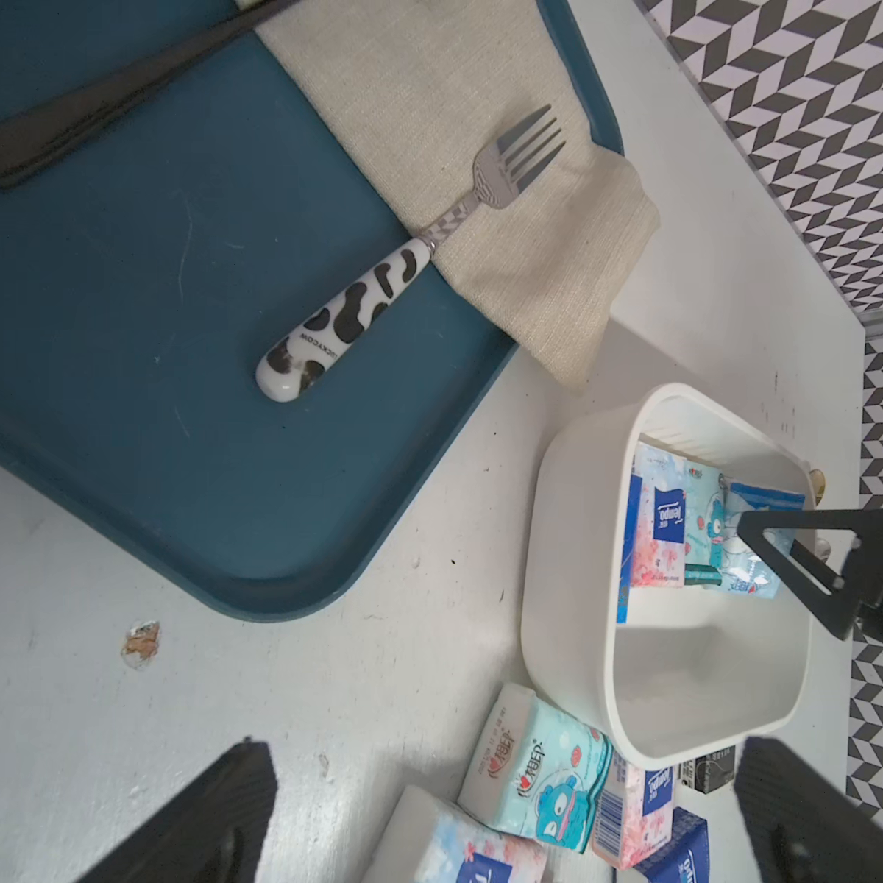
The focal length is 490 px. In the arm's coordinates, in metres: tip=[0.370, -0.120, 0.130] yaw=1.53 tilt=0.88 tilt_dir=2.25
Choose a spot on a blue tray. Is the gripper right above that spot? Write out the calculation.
Blue tray: at (79, 345)
Spot straight below the gripper: (265, 632)
Error right in the image ≈ -0.057 m
Error up in the image ≈ 0.086 m
Image right, in the arm's axes = (cos(yaw), sin(yaw)) = (cos(1.53), sin(1.53)) = (0.041, 0.999)
Image up, in the arm's axes = (-sin(yaw), cos(yaw)) = (-0.999, 0.041)
Move = error right × image right + error up × image up = -0.057 × (0.041, 0.999) + 0.086 × (-0.999, 0.041) = (-0.088, -0.053) m
New position = tip + move = (0.370, -0.120) + (-0.088, -0.053) = (0.282, -0.173) m
Length of the move = √((-0.088)² + (-0.053)²) = 0.103 m
Lined up (within 0.02 m)? 0.103 ≥ 0.02, so no
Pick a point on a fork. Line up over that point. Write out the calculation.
Fork: at (423, 246)
Spot straight below the gripper: (265, 632)
Error right in the image ≈ 0.049 m
Error up in the image ≈ 0.140 m
Image right, in the arm's axes = (cos(yaw), sin(yaw)) = (cos(1.53), sin(1.53)) = (0.041, 0.999)
Image up, in the arm's axes = (-sin(yaw), cos(yaw)) = (-0.999, 0.041)
Move = error right × image right + error up × image up = 0.049 × (0.041, 0.999) + 0.140 × (-0.999, 0.041) = (-0.138, 0.055) m
New position = tip + move = (0.370, -0.120) + (-0.138, 0.055) = (0.232, -0.065) m
Length of the move = √((-0.138)² + 0.055²) = 0.149 m
Already lined up (within 0.02 m)? 0.149 ≥ 0.02, so no
